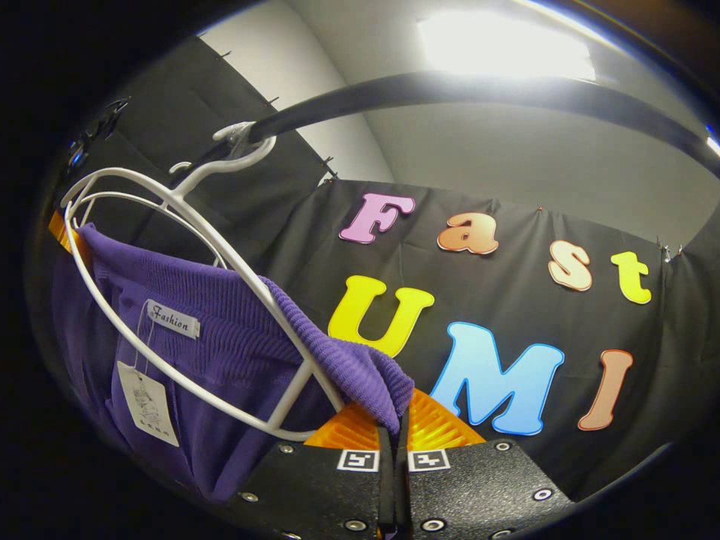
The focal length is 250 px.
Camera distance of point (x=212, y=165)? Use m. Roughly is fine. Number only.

0.13

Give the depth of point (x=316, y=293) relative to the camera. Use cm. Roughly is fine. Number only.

91

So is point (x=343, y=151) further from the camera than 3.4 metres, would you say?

No

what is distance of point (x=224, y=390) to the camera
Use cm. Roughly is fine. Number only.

13

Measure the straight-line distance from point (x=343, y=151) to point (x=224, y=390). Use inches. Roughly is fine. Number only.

82

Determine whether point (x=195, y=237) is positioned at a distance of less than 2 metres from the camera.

Yes

